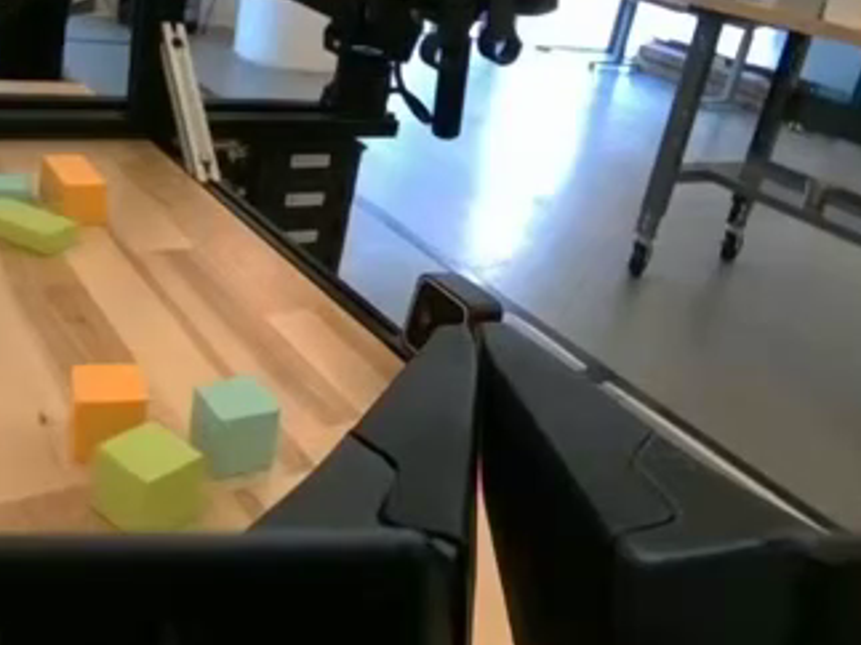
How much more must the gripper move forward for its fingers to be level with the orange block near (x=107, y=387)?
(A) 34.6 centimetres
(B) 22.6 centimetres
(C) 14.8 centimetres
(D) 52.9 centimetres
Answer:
(B) 22.6 centimetres
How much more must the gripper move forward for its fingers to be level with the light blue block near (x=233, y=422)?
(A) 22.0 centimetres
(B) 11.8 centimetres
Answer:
(A) 22.0 centimetres
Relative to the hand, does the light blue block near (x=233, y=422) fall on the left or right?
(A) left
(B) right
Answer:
(A) left
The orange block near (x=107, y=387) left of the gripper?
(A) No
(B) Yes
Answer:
(B) Yes
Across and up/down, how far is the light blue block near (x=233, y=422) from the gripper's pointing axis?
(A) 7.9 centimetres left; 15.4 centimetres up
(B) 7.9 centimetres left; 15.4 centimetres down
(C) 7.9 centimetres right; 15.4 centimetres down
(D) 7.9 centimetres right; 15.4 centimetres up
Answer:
(B) 7.9 centimetres left; 15.4 centimetres down
